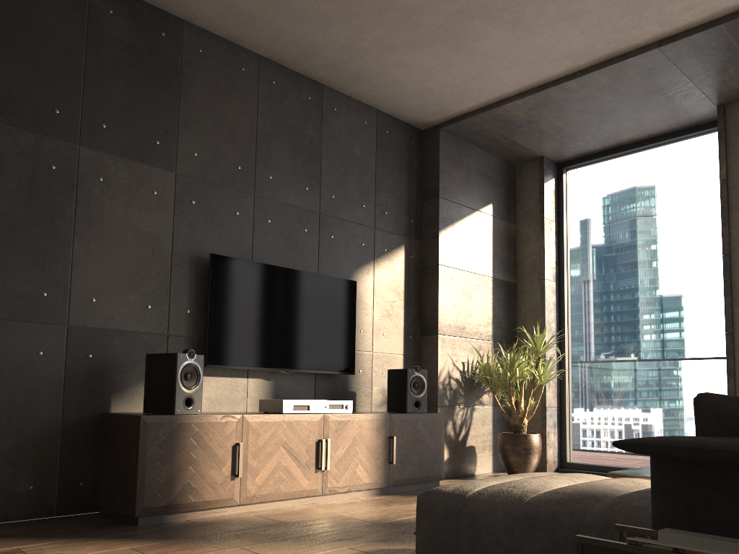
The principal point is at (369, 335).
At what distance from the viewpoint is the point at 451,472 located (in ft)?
17.7

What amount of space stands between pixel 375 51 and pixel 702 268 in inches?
126

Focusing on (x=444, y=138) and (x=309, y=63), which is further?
(x=444, y=138)

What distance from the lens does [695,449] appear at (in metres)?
1.38

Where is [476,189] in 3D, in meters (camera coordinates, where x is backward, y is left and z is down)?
(-5.90, -0.99, -1.35)

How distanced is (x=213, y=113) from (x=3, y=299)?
5.90 ft

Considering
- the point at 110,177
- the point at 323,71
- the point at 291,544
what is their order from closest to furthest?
the point at 291,544 → the point at 110,177 → the point at 323,71

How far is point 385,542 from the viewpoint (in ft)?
9.57

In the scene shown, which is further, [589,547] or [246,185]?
[246,185]

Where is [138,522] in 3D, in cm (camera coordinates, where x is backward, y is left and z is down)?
(-318, 115, 93)

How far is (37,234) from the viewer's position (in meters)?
3.40

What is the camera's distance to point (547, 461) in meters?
5.86

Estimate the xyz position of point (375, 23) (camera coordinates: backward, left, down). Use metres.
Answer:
(-4.09, -0.04, -2.00)

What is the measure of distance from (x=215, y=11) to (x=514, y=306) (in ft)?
12.1

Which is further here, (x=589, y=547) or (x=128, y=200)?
(x=128, y=200)

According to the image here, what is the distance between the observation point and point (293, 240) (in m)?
4.60

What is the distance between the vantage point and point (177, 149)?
4003 millimetres

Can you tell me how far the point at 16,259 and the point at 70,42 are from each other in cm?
128

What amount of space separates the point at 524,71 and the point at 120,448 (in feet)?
12.3

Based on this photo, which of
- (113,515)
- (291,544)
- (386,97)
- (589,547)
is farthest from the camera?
(386,97)

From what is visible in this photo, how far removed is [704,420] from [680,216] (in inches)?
175

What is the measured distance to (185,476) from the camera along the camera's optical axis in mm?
3344

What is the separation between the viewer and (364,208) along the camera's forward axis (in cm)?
513
